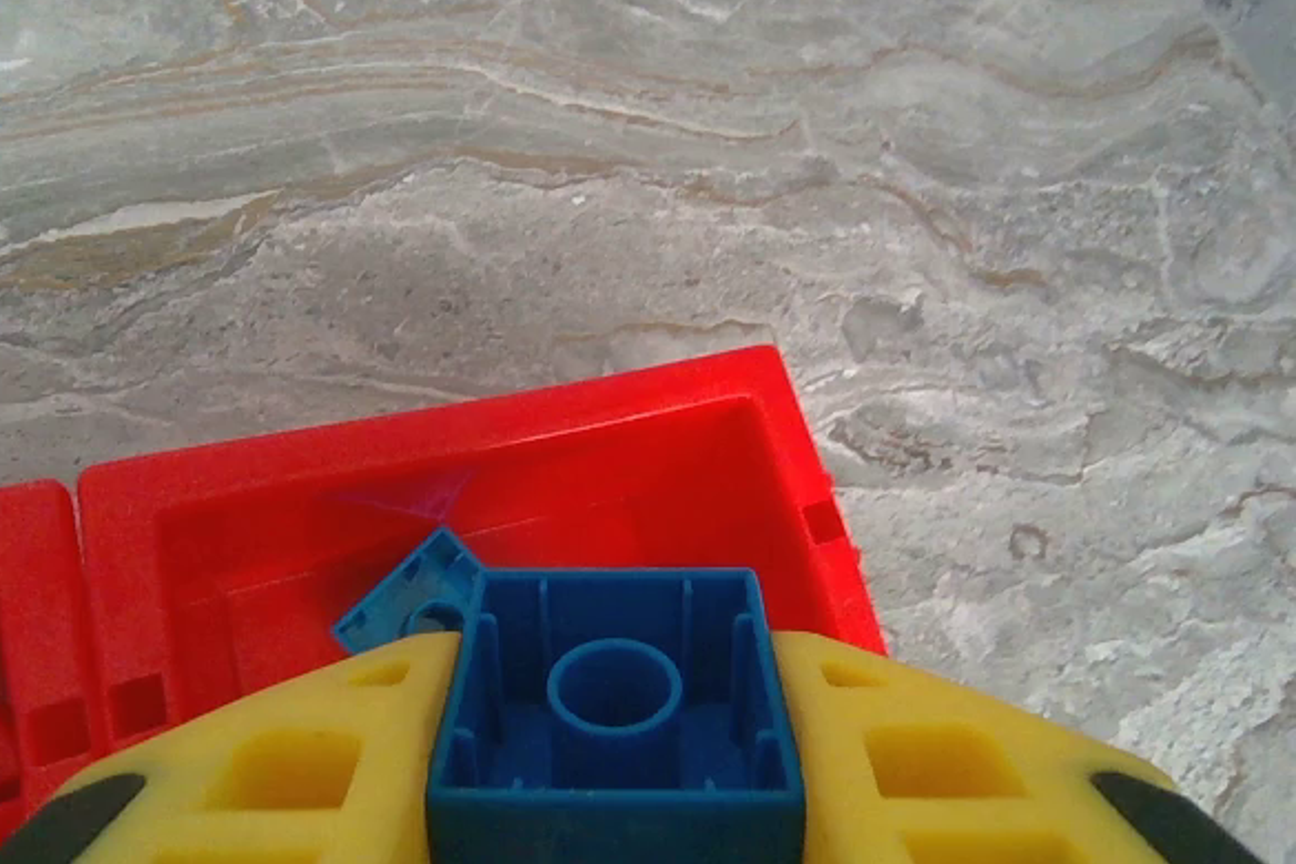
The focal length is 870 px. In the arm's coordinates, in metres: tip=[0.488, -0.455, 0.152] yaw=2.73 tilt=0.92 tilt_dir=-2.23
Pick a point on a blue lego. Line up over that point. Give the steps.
Blue lego: at (616, 703)
Where the gripper would land: (609, 687)
Offset right in the picture ~ 0.000 m
Offset up in the picture ~ -0.002 m
Picture right, in the arm's axes = (cos(yaw), sin(yaw)) = (cos(2.73), sin(2.73)) = (-0.916, 0.400)
Picture up, in the arm's axes = (-sin(yaw), cos(yaw)) = (-0.400, -0.916)
Move = offset right * picture right + offset up * picture up = 0.000 * (-0.916, 0.400) + (-0.002) * (-0.400, -0.916) = (0.001, 0.002) m
Goal = tip + move = (0.488, -0.455) + (0.001, 0.002) = (0.489, -0.453) m
Length of the move = sqrt(0.001**2 + 0.002**2) = 0.002 m
Lined up already (within 0.02 m)? 0.002 < 0.02, so yes
